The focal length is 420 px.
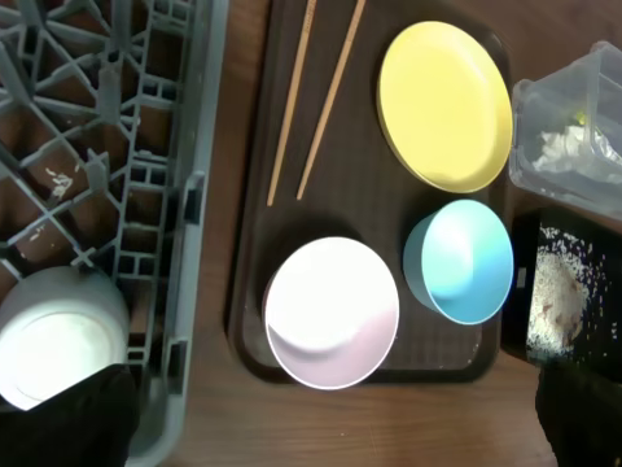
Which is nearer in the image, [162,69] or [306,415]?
[162,69]

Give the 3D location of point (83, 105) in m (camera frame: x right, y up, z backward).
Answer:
(-0.162, 0.091, -0.305)

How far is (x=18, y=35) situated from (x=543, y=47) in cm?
57.9

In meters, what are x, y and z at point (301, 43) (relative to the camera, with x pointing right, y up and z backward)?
(-0.009, 0.176, -0.389)

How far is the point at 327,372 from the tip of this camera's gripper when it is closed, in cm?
26.4

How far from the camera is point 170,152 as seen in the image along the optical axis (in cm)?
32.4

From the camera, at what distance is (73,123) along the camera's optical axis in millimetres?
306

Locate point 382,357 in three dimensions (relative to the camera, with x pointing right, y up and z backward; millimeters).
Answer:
(60, -103, -349)

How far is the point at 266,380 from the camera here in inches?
13.96

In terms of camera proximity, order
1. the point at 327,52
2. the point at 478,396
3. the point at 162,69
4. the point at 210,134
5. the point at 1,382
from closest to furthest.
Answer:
1. the point at 1,382
2. the point at 210,134
3. the point at 162,69
4. the point at 327,52
5. the point at 478,396

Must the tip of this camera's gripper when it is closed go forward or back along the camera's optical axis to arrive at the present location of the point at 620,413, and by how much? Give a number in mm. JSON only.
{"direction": "back", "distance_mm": 31}

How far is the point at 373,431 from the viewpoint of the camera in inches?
15.57

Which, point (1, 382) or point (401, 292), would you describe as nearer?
point (1, 382)

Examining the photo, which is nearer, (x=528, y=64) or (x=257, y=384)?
(x=257, y=384)

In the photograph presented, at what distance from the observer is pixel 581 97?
0.43m

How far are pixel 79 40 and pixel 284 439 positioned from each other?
1.146 feet

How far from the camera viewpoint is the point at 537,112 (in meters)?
0.49

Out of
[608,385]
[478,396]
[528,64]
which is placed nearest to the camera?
[608,385]

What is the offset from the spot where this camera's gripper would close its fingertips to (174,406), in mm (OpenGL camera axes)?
(-79, -62, -140)

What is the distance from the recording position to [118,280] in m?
0.31

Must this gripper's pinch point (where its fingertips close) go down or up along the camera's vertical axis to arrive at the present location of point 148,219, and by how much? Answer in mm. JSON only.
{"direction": "up", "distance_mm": 44}

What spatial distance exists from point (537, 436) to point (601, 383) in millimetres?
509

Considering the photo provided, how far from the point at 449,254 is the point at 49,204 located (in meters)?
0.36

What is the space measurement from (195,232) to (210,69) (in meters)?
0.10

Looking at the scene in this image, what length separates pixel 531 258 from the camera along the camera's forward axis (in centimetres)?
45.9

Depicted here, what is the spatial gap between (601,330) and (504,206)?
0.784 feet

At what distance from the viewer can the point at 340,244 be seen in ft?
1.13
